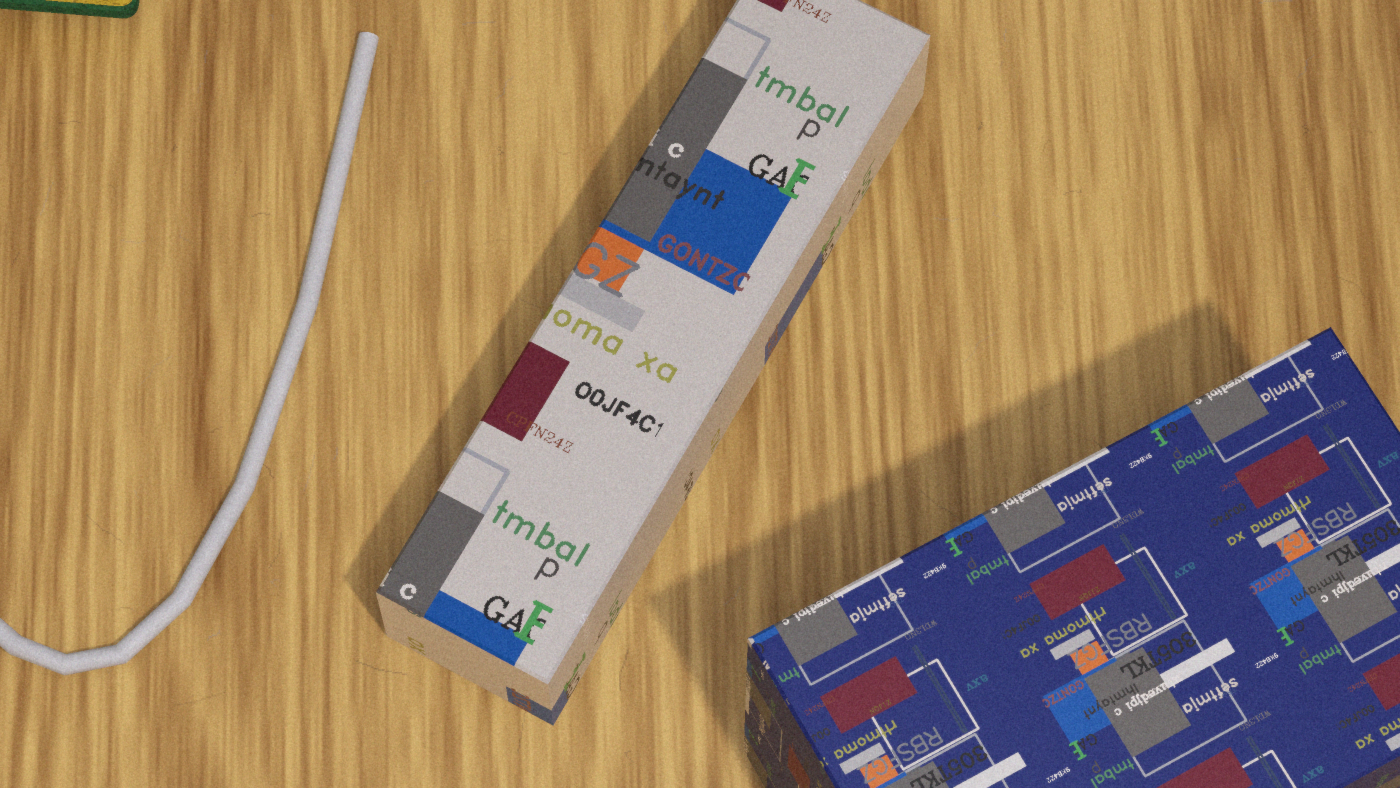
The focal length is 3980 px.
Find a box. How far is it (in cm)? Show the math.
Location: (652, 346)
Edge pixels: (565, 281), (749, 389)
Size in pixels = sqrt((749 - 565)^2 + (389 - 281)^2) = 213 px
Real size ≈ 5.2 cm
Distance = focal length * real size / size in pixels = 3980 * 5.2 / 213 = 97.2 cm
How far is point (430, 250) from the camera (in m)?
0.97
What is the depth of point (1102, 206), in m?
0.98
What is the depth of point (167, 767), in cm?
92.6
